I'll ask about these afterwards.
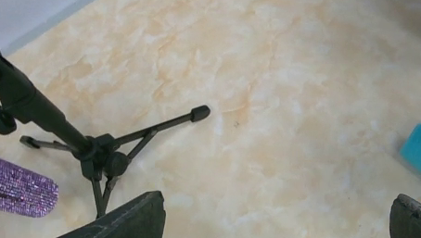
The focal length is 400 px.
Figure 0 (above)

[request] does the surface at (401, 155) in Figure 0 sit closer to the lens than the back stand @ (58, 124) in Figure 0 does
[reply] No.
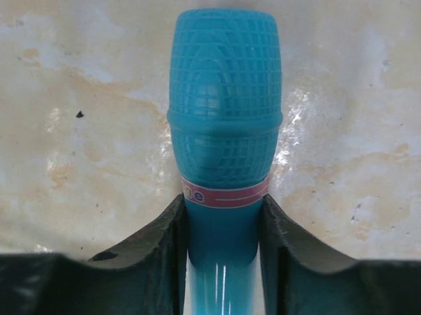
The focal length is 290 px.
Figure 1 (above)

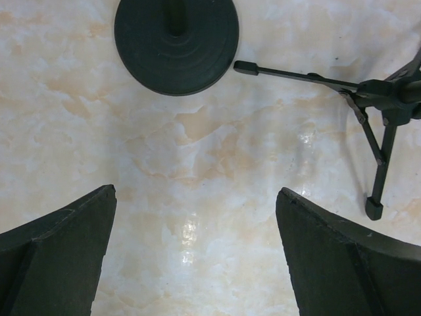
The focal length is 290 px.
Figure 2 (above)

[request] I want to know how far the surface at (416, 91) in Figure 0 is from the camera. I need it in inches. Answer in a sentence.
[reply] The surface at (416, 91) in Figure 0 sits 15.8 in from the camera.
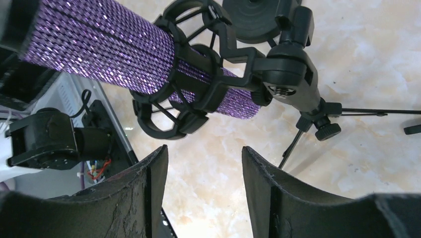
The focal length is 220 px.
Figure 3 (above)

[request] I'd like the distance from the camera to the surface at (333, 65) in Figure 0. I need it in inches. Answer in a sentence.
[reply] Along the camera's viewing axis, the surface at (333, 65) in Figure 0 is 17.2 in out.
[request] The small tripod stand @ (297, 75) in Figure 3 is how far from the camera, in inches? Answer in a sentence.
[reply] Relative to the camera, the small tripod stand @ (297, 75) in Figure 3 sits at a depth of 3.3 in.
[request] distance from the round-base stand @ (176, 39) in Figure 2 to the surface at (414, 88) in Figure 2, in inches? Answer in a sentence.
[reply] Between the round-base stand @ (176, 39) in Figure 2 and the surface at (414, 88) in Figure 2, the distance is 6.9 in.
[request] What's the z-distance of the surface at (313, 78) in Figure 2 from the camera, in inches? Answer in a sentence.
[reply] The estimated depth of the surface at (313, 78) in Figure 2 from the camera is 10.3 in.
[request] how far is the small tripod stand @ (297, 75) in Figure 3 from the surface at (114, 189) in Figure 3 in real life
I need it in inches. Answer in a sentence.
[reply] The distance of the surface at (114, 189) in Figure 3 from the small tripod stand @ (297, 75) in Figure 3 is about 3.2 in.
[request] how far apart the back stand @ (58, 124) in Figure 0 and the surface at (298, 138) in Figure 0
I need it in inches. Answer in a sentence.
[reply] The 3D distance between the back stand @ (58, 124) in Figure 0 and the surface at (298, 138) in Figure 0 comes to 8.6 in.
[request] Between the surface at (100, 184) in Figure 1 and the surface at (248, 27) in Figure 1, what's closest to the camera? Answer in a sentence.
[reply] Comparing the surface at (100, 184) in Figure 1 and the surface at (248, 27) in Figure 1, the smaller distance from the camera belongs to the surface at (248, 27) in Figure 1.
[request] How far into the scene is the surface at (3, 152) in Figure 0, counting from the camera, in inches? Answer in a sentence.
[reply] In camera coordinates, the surface at (3, 152) in Figure 0 has a depth of 18.2 in.
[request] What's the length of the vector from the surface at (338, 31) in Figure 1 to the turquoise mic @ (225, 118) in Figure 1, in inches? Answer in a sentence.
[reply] A straight line from the surface at (338, 31) in Figure 1 to the turquoise mic @ (225, 118) in Figure 1 would be 2.8 in long.
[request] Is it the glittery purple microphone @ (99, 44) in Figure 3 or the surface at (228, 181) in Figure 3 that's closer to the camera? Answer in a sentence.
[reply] Between the glittery purple microphone @ (99, 44) in Figure 3 and the surface at (228, 181) in Figure 3, the one that comes first in depth is the glittery purple microphone @ (99, 44) in Figure 3.
